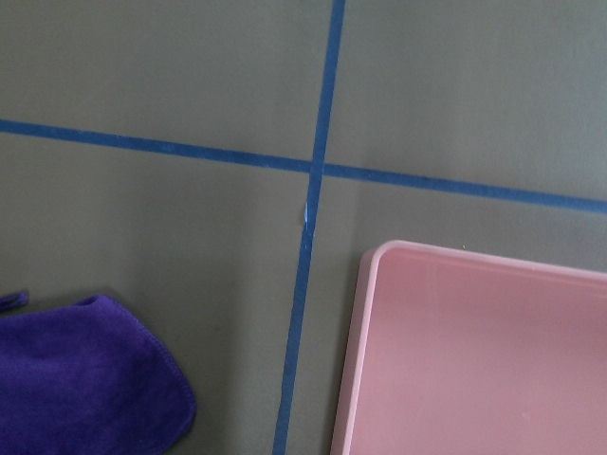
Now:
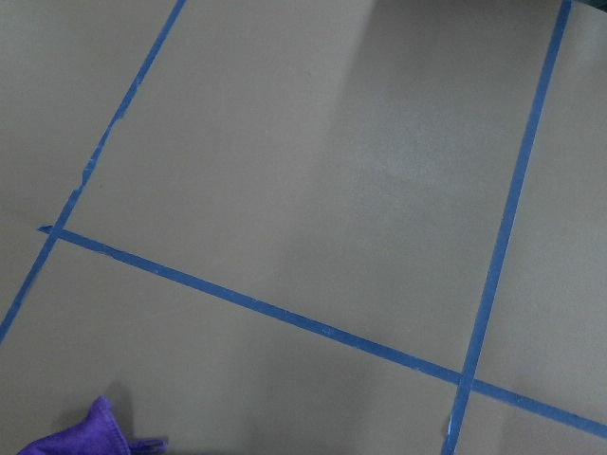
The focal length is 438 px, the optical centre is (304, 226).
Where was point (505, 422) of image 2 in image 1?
[358, 198]
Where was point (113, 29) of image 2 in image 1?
out of view
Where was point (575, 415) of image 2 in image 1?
[423, 177]
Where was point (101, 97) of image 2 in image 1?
out of view
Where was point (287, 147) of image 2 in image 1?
out of view
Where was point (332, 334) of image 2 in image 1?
[174, 150]
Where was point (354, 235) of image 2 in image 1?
[176, 38]
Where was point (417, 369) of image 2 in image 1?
[267, 167]
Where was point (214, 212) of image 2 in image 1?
[10, 43]
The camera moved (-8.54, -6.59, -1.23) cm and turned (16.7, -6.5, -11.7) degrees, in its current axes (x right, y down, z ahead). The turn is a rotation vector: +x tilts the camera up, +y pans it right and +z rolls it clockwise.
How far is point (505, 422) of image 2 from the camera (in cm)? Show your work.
Match in image 1: (358, 198)
Lens distortion: small
Corrected for the turn = (358, 198) rotated by (-16.7, 6.5, 11.7) degrees = (403, 345)
Shift in x = 403 − 505 = -102 px
Pixels from centre = 403 − 304 = 99 px
Depth = (focal length × move right − pixels from centre × move ahead) ÷ shift = (438 × (-8.54) − 99 × (-1.23)) ÷ (-102) = (-3740.52 − (-121.77)) ÷ (-102) = -3618.75 ÷ (-102) = 35.5 cm
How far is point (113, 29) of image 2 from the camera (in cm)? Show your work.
Match in image 1: out of view, so can't triangulate
Depth ≈ 49.7 cm
